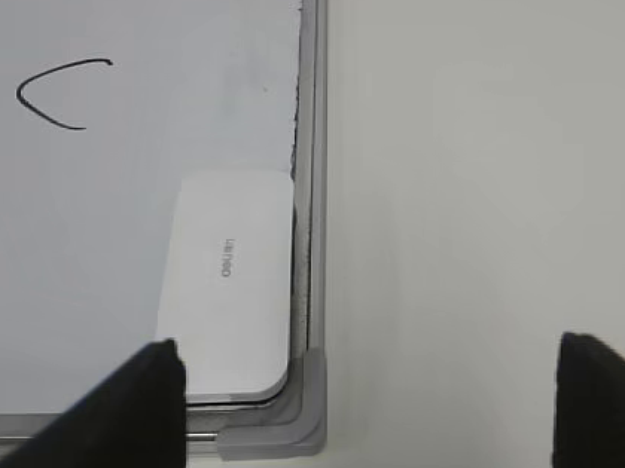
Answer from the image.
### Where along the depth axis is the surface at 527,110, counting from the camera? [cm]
Roughly 46.3 centimetres from the viewpoint.

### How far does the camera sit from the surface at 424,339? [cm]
Its depth is about 36.9 centimetres.

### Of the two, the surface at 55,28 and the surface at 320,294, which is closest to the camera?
Pretty sure it's the surface at 320,294.

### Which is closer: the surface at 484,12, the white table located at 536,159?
The white table located at 536,159 is nearer the lens.

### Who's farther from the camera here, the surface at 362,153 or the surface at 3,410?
It would be the surface at 362,153.

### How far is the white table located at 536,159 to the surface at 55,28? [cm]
Around 33.5 centimetres, point to point.

